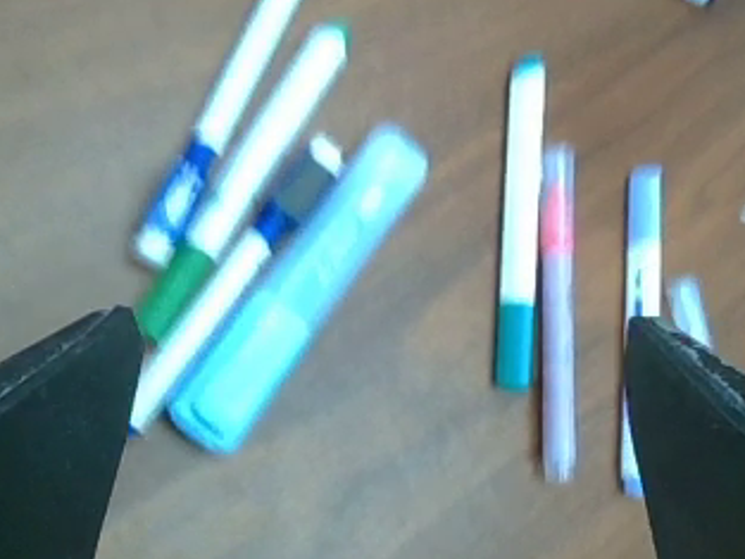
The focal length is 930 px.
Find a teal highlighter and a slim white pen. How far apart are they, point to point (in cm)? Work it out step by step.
Teal highlighter: pixel (267, 334), depth ≈ 27.6 cm
Slim white pen: pixel (179, 196), depth ≈ 27.6 cm
Gap across the image ≈ 4.9 cm
Depth gap = 27.6 - 27.6 = 0.0 cm
Straight-line distance = √(gap across the image² + depth gap²) = √(4.9² + 0.0²) = 4.9 cm
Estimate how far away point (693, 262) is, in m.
0.380
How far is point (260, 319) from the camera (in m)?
0.277
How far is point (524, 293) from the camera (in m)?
0.329
